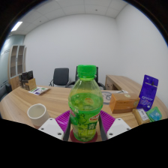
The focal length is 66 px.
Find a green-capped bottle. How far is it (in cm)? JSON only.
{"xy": [85, 105], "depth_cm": 8.4}
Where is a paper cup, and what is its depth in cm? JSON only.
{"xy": [37, 112], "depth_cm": 17.1}
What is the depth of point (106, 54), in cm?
141.9
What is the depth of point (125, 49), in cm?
109.2
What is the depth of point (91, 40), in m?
1.340
